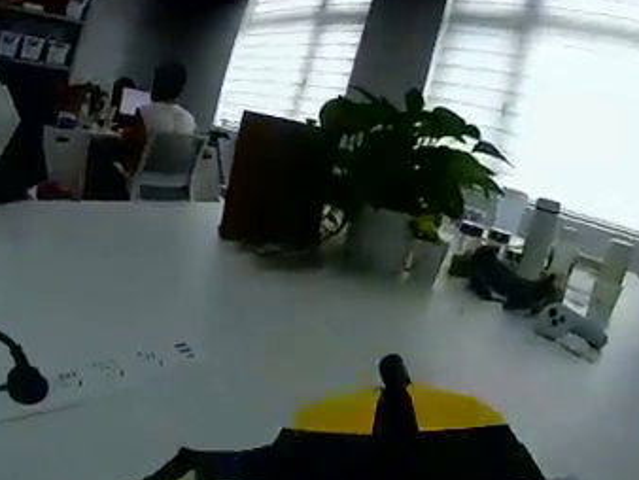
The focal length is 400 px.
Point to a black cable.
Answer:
[27,382]

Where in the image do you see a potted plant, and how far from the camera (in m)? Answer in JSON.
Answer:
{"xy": [396, 169], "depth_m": 0.720}

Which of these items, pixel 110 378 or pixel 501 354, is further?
pixel 501 354

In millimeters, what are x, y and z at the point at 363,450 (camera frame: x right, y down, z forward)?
(7, 43, 73)

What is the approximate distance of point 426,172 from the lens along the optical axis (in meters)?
0.706

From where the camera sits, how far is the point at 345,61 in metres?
2.900

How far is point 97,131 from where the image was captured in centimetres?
239.5

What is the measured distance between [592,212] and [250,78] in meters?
3.235

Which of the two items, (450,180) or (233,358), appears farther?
(450,180)

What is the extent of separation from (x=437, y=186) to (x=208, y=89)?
4.023 meters

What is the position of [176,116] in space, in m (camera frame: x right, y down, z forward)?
(-0.933, -0.751, 2.322)

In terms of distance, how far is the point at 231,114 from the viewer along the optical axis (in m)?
3.863

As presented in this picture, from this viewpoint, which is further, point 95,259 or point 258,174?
point 258,174

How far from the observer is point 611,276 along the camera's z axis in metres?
0.705

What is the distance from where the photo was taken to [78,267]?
47.3 cm

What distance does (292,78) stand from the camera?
329.3 centimetres

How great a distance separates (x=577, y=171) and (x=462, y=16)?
4.238 feet

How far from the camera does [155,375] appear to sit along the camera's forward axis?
32.0 centimetres

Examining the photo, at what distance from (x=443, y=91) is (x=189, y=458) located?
8.356ft
